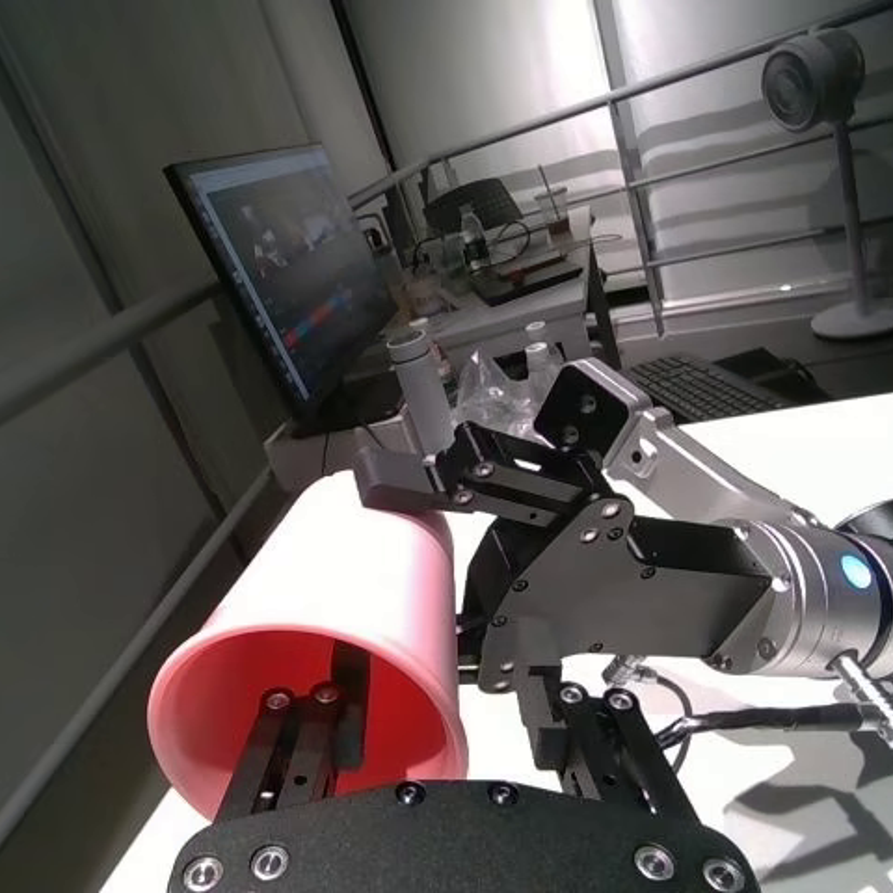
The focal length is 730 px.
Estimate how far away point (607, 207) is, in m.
3.140
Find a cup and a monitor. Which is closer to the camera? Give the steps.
Cup: pixel (339, 635), depth ≈ 13.3 cm
Monitor: pixel (283, 261), depth ≈ 110.7 cm
Compare the depths: 13.3 < 110.7
Closer to the camera: cup
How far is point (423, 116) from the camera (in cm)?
324.3
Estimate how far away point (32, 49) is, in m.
1.253
